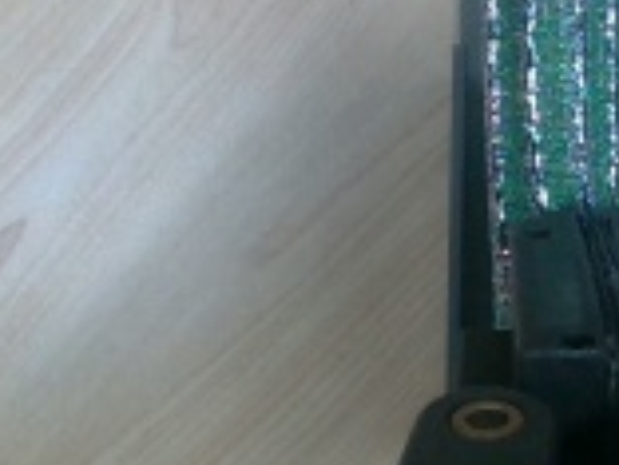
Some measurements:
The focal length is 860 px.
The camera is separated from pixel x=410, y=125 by 23.7 centimeters.
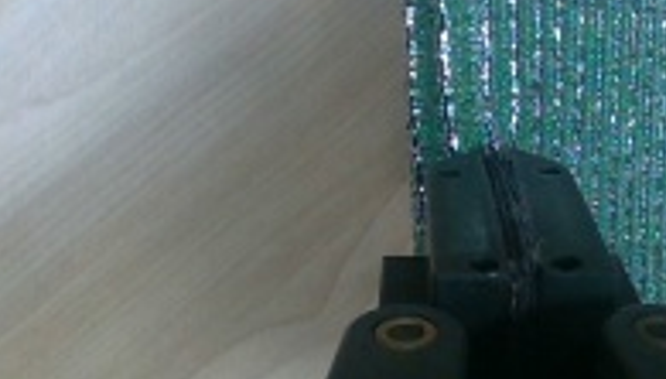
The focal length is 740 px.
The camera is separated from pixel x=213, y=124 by 24.6 centimeters.
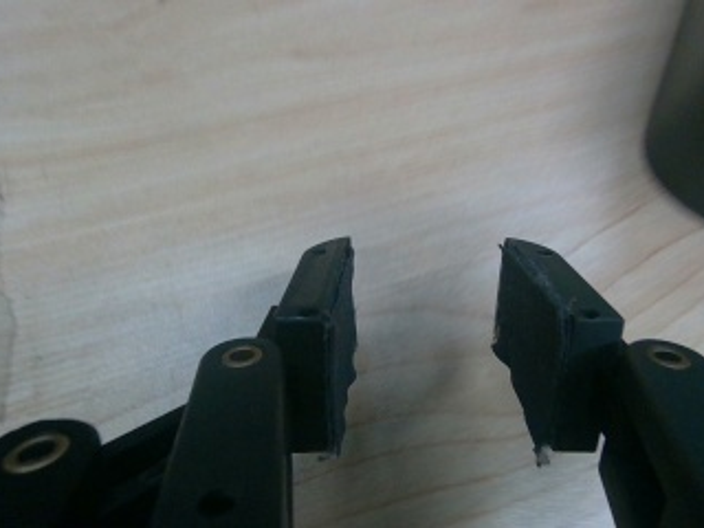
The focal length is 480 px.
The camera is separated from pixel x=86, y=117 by 15.6 centimeters.
